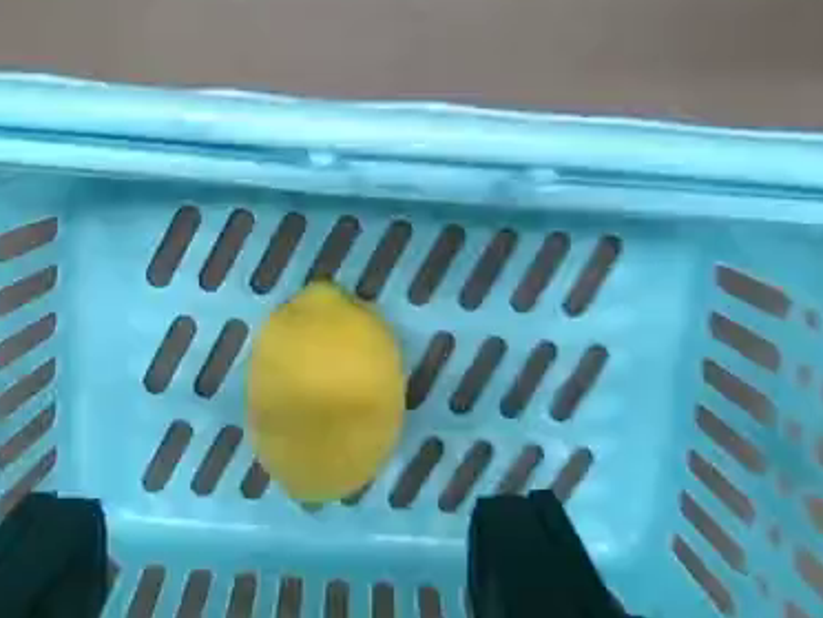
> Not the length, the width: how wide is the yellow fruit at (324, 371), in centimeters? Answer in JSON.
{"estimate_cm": 5.9}
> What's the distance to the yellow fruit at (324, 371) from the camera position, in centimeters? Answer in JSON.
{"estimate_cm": 30.7}
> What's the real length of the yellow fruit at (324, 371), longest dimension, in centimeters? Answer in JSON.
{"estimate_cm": 8.3}
